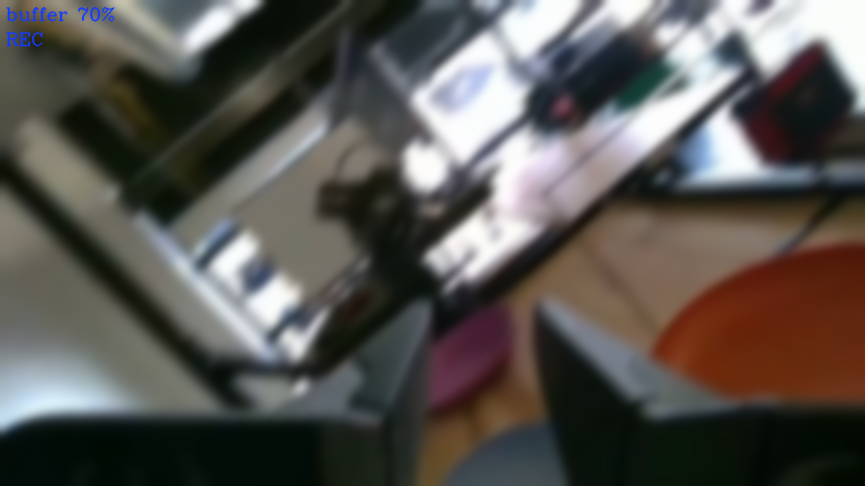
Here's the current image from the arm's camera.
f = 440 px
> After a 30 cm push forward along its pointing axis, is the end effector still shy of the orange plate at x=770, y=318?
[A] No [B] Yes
[A] No
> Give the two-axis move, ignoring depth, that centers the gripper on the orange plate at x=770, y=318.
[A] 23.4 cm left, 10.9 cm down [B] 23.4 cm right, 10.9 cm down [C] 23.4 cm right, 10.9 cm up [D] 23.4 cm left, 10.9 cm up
[B] 23.4 cm right, 10.9 cm down
